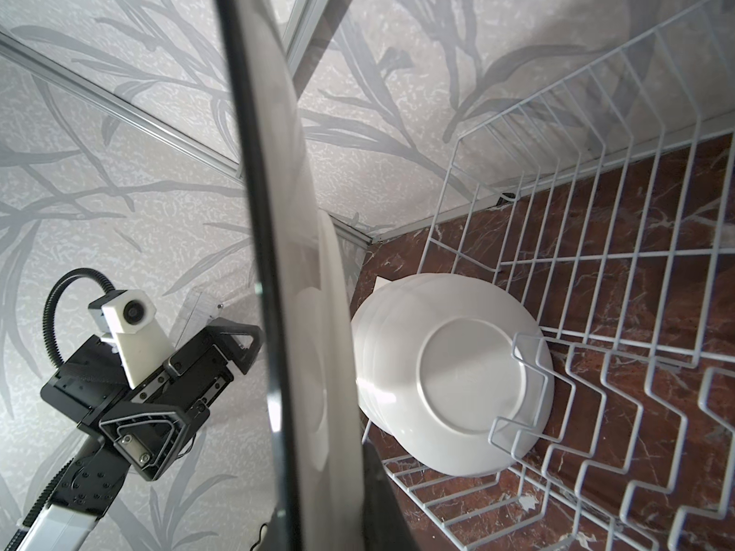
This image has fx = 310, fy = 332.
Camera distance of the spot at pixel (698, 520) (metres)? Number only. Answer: 0.255
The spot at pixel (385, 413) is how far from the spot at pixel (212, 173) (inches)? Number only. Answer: 27.9
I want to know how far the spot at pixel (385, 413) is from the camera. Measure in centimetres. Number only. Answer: 32.5
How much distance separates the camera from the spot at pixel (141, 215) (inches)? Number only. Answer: 26.4
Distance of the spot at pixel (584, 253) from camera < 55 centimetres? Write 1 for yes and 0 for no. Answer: 1
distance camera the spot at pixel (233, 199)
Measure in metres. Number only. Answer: 0.780
